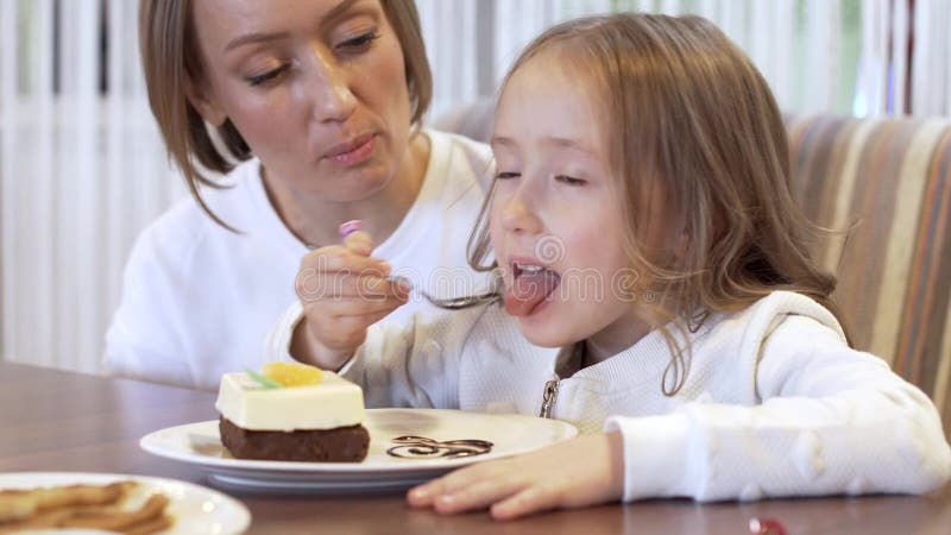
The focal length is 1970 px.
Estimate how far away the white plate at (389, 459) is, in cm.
103.7
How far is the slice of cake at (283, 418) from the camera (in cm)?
101.6
